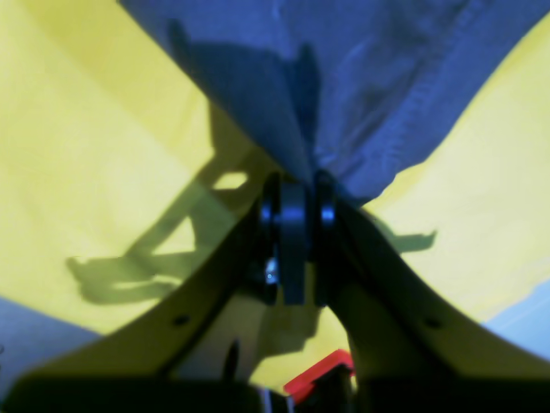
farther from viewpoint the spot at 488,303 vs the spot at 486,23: The spot at 488,303.
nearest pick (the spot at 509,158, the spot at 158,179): The spot at 158,179.
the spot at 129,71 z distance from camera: 0.103 meters.
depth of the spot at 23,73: 0.099 meters.
